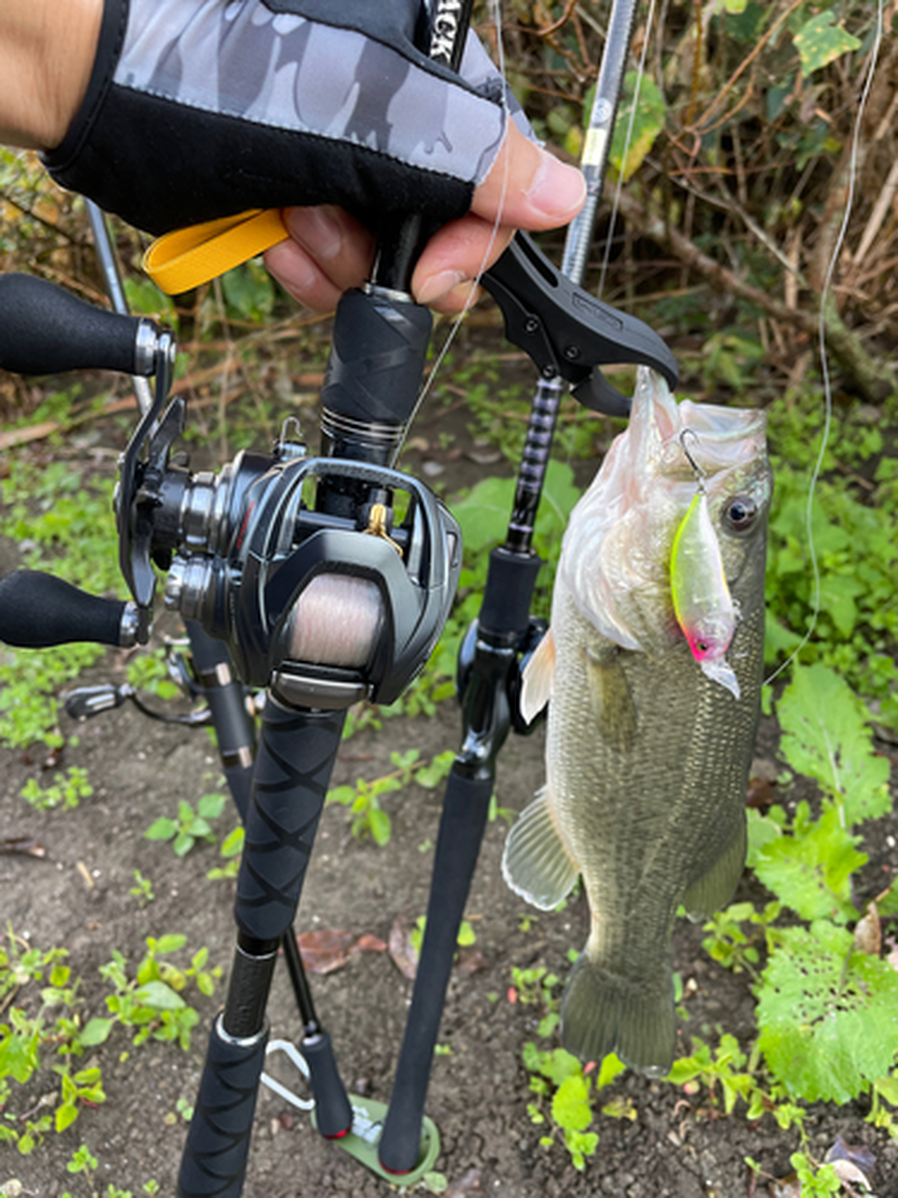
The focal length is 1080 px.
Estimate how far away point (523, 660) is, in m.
0.394
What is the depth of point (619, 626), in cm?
37.1
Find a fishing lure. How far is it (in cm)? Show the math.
Pixel: (702, 585)
Edges: (683, 430), (717, 681)
Size in pixels = √((717 - 683)² + (681 - 430)²) = 253 px
Real size ≈ 8.2 cm
Distance from the camera = focal length × real size / size in pixels = 1080 × 8.2 / 253 = 35.0 cm
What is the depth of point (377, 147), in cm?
28.4
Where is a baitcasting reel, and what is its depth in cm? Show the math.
Pixel: (293, 564)
Edges: (120, 485), (441, 628)
Size in pixels = √((441 - 120)² + (628 - 485)²) = 351 px
Real size ≈ 9.1 cm
Distance from the camera = focal length × real size / size in pixels = 1080 × 9.1 / 351 = 28.0 cm
